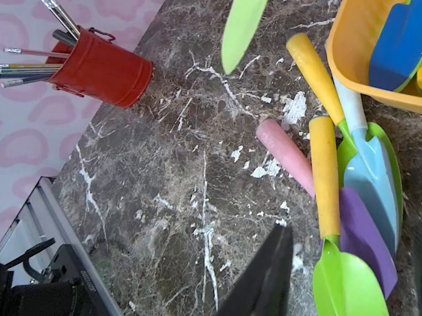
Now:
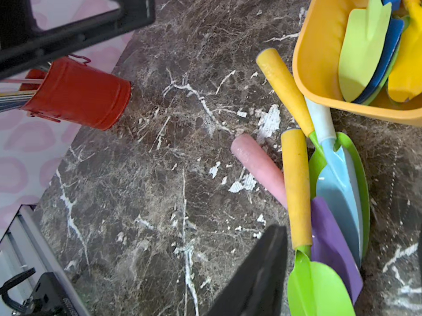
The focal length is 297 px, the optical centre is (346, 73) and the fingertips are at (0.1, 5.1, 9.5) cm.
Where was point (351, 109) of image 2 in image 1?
[391, 97]
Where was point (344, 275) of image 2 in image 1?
[375, 268]
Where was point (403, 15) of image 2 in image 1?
out of view
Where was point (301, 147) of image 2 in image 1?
[330, 135]
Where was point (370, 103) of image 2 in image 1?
[401, 92]
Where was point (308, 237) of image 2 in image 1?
[336, 227]
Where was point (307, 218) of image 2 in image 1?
[335, 208]
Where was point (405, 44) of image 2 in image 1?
out of view
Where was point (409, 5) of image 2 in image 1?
out of view
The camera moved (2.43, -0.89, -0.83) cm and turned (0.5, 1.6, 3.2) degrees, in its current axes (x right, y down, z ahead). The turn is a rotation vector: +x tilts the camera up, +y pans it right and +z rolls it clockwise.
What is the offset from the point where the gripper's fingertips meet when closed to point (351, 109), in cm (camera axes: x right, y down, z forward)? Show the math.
In image 1: (391, 97)
Lens distortion: small
Without the rotation = (391, 97) rotated by (-0.5, -1.6, -3.2) degrees = (384, 97)
Parallax in x = 384 − 351 = 33 px
Pixels from centre = 384 − 346 = 38 px
Depth = (focal length × move right − pixels from centre × move ahead) ÷ parallax = (297 × 2.43 − 38 × (-0.83)) ÷ 33 = (721.71 − (-31.54)) ÷ 33 = 753.25 ÷ 33 = 22.8 cm
Right of the camera ≈ 0.4 cm
Down from the camera ≈ 2.6 cm
From the fingertips = (right, down, depth) − fingertips = (0.4, 2.6, 22.8) − (0.1, 5.1, 9.5) = (0.3, -2.5, 13.3) cm
Between the fingers? no
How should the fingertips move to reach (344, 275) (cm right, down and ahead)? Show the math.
In image 1: (375, 268)
Lens distortion: small
Without the rotation = (375, 268) rotated by (-0.5, -1.6, -3.2) degrees = (378, 269)
Parallax in x = 378 − 344 = 34 px
Pixels from centre = 378 − 346 = 32 px
Depth = (focal length × move right − pixels from centre × move ahead) ÷ parallax = (297 × 2.43 − 32 × (-0.83)) ÷ 34 = (721.71 − (-26.56)) ÷ 34 = 748.27 ÷ 34 = 22.0 cm
Right of the camera ≈ -0.1 cm
Down from the camera ≈ 14.0 cm
From the fingertips = (right, down, depth) − fingertips = (-0.1, 14.0, 22.0) − (0.1, 5.1, 9.5) = (-0.2, 8.9, 12.5) cm
Between the fingers? no
